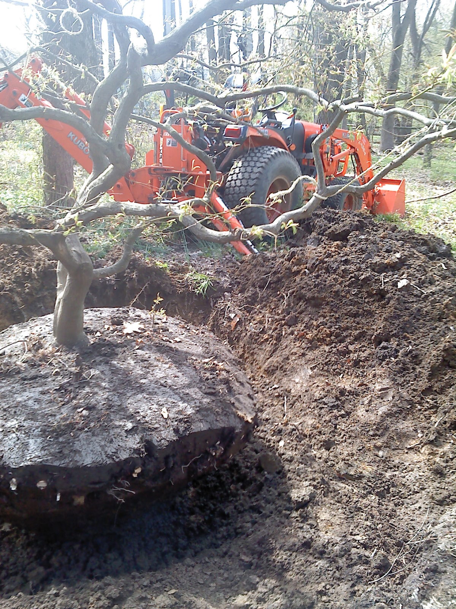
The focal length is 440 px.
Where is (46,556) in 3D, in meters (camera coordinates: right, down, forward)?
(-0.73, 1.02, 1.79)

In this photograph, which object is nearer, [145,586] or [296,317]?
[145,586]

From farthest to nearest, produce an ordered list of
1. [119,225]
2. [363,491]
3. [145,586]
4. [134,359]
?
1. [119,225]
2. [134,359]
3. [363,491]
4. [145,586]

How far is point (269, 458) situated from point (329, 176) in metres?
4.18

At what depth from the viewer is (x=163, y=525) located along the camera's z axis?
196cm

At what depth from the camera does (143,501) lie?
196 cm

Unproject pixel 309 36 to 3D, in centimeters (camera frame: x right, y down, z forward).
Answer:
(79, -259, 429)

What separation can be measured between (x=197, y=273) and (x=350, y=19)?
2.83 m

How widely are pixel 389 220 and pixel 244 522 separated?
4.65 m

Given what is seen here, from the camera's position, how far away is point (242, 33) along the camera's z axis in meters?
3.75

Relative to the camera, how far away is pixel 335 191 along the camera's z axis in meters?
2.14

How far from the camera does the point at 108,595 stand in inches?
62.5

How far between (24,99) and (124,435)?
131 inches

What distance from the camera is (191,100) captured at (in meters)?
4.50

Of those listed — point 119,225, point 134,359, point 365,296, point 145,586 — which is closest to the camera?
point 145,586

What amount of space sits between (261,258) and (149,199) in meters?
1.57

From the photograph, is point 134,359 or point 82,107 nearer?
point 134,359

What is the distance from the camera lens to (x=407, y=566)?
159cm

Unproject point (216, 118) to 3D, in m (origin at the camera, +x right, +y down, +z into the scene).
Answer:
(-0.10, -1.49, 3.57)

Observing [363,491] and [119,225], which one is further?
[119,225]

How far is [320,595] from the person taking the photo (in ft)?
5.22

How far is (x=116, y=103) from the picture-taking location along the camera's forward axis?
12.9ft

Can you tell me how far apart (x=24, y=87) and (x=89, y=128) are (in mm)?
2333
